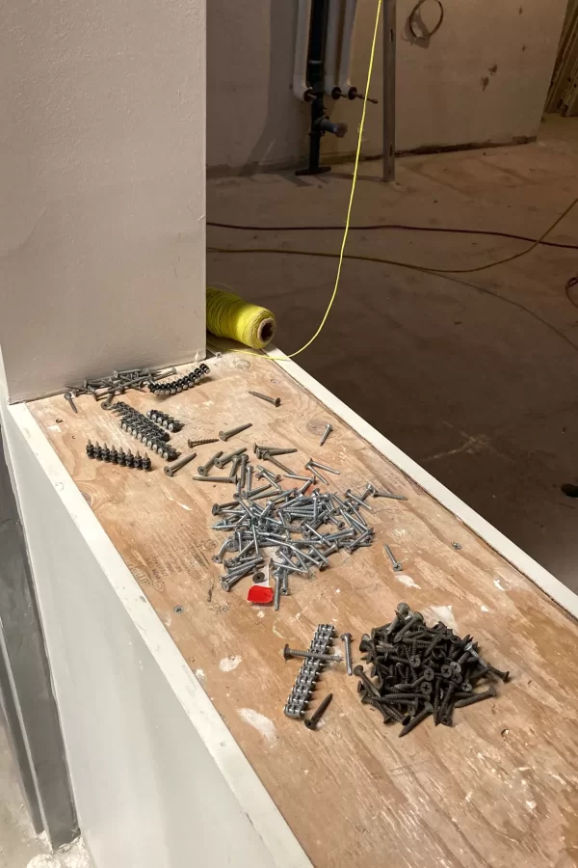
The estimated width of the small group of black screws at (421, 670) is 10.9cm.
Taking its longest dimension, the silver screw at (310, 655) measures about 4.3cm.
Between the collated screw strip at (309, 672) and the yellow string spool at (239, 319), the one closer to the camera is the collated screw strip.
